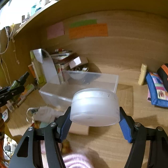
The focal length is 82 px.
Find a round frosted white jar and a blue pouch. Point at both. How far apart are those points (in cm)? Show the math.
Round frosted white jar: at (95, 108), depth ≈ 8.0 cm
Blue pouch: at (159, 91), depth ≈ 21.4 cm
Offset across the image ≈ 22.1 cm
Depth offset = 21.4 - 8.0 = 13.4 cm
Total distance = sqrt(offset across the image^2 + depth offset^2) = sqrt(22.1^2 + 13.4^2) = 25.8 cm
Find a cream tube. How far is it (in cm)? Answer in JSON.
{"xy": [142, 74], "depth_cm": 31.3}
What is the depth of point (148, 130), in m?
0.064
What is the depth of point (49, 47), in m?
0.440
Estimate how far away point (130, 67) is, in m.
0.368
